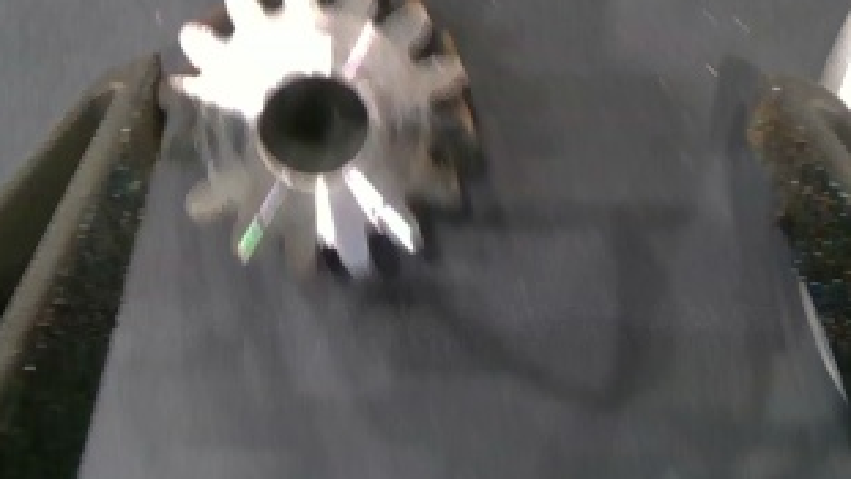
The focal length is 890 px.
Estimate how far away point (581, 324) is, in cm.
15.2
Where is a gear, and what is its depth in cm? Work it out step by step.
Location: (316, 91)
Opposite edges: (307, 269), (321, 2)
Span in the image = sqrt((321 - 307)**2 + (269 - 2)**2) = 267 px
Real span ~ 3.7 cm
Depth = focal length * real span / span in the image = 890 * 3.7 / 267 = 12.3 cm
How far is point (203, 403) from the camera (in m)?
0.157
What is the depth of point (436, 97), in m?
0.118
